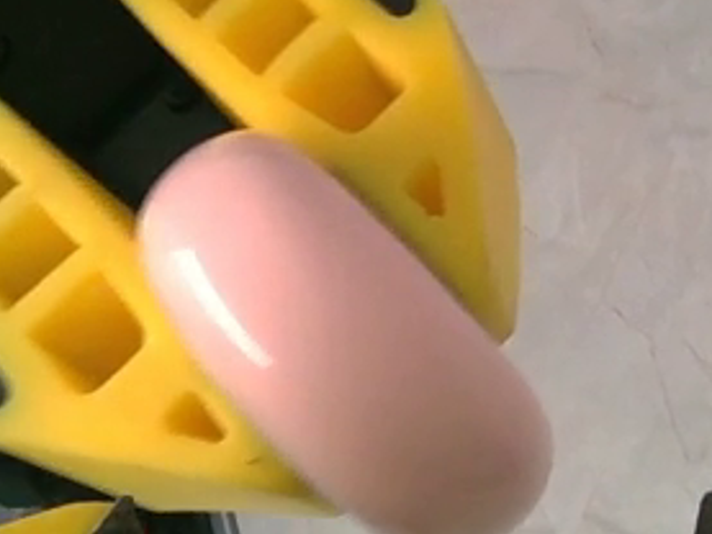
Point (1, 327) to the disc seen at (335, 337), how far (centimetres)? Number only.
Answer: 4.3
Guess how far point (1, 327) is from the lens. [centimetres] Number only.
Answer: 11.0
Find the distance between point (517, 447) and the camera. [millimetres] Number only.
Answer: 90
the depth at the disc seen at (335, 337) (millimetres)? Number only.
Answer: 87
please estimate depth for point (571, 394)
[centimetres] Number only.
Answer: 47.8
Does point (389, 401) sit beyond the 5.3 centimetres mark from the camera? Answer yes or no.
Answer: Yes
